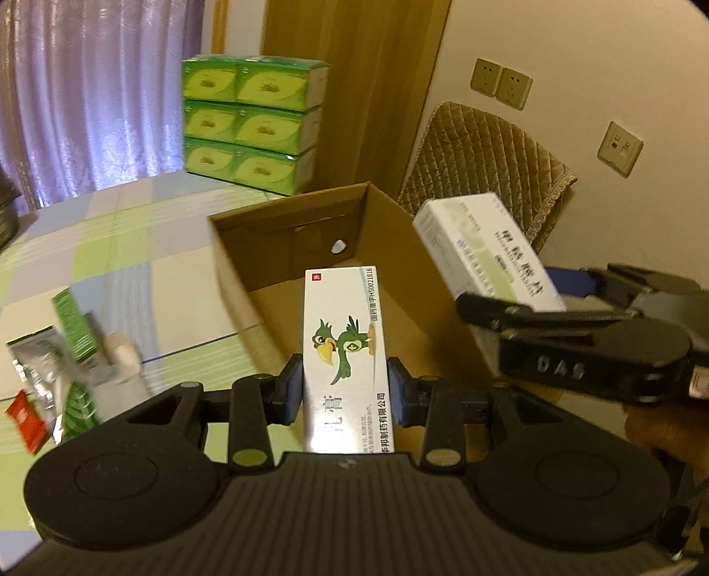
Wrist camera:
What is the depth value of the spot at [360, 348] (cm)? approximately 14.7 cm
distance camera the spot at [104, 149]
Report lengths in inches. approximately 42.7 in
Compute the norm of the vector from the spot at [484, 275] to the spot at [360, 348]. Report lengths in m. approximately 0.094 m
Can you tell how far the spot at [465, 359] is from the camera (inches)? approximately 14.4 in
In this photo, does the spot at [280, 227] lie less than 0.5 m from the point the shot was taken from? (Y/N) Y
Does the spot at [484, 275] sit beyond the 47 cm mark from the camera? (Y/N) N
